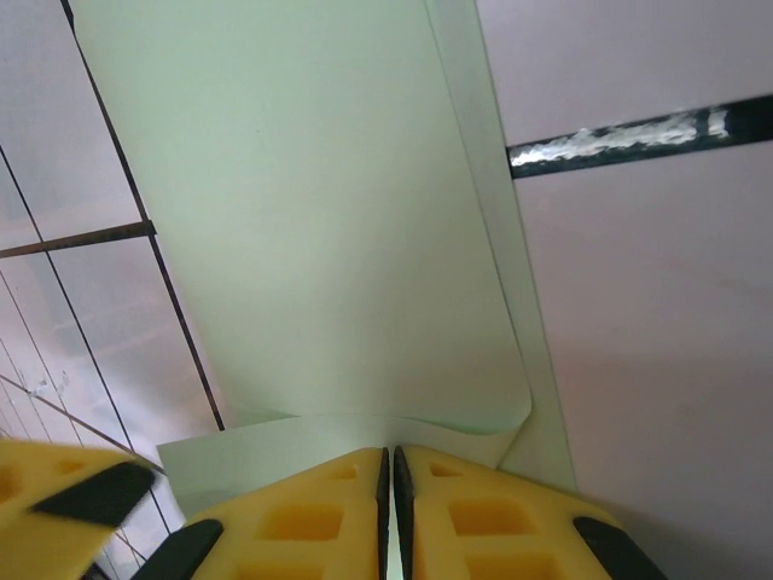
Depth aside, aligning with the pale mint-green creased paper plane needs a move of 1.4 cm left and 5.4 cm up.
